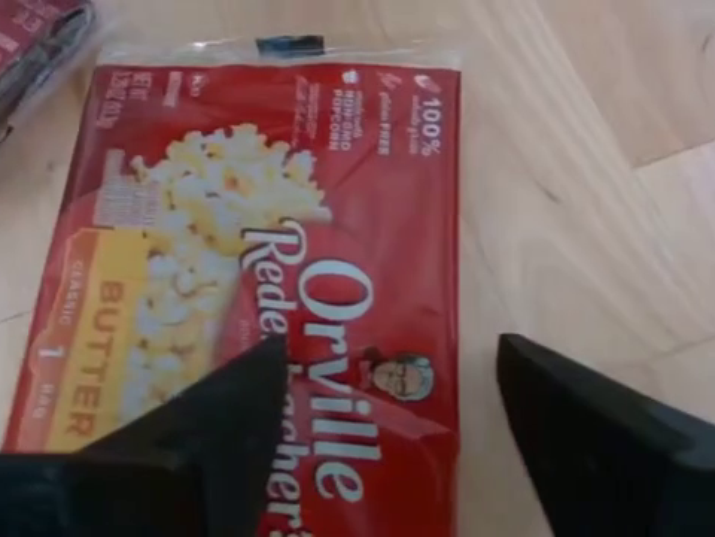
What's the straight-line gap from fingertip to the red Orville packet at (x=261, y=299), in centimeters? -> Around 3.2 cm, I'd say.
